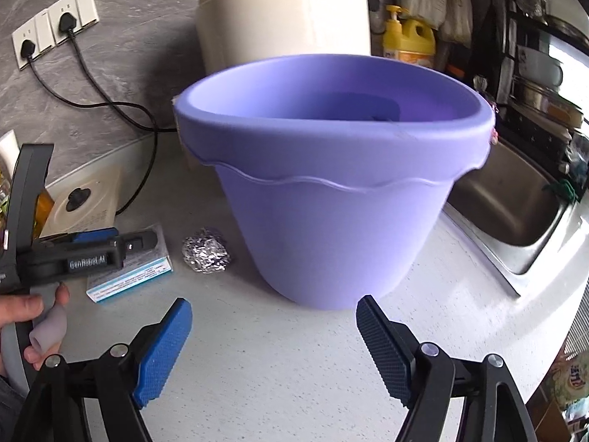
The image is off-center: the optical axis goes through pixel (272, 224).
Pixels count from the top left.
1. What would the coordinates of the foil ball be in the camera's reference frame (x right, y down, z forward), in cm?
-5.9, 2.5, 22.4
